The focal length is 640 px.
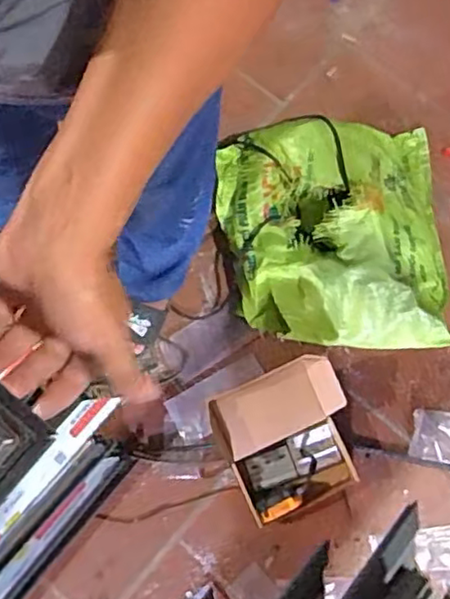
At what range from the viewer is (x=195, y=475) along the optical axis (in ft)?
3.844

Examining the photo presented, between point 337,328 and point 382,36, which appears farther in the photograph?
point 382,36

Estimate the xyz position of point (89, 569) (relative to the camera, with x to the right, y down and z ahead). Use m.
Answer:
(-0.237, 0.472, 1.133)

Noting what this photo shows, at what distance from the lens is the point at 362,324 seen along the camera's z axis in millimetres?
1190

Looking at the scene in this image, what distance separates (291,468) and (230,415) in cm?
14.2

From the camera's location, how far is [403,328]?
3.837 feet

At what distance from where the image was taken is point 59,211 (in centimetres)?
36.7

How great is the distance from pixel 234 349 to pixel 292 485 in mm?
267

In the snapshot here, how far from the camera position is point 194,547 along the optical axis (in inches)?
45.03

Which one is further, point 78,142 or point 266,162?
point 266,162

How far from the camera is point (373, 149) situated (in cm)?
126.0

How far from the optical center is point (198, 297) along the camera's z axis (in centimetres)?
125.9

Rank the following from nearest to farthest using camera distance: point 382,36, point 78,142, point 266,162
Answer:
point 78,142 < point 266,162 < point 382,36

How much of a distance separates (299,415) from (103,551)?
419 millimetres

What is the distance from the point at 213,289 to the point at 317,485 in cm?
40.9

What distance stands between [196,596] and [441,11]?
51.44 inches

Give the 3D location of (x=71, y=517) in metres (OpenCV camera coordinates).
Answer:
(-0.264, 0.376, 1.114)

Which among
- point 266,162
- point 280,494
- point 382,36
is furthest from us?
point 382,36

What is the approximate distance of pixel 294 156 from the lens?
123.4 cm

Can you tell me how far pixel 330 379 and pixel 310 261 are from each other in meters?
0.217

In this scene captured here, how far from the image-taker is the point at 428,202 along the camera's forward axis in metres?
1.254

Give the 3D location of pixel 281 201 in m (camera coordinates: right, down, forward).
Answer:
(0.107, -0.185, 1.206)

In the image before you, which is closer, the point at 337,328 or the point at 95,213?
the point at 95,213
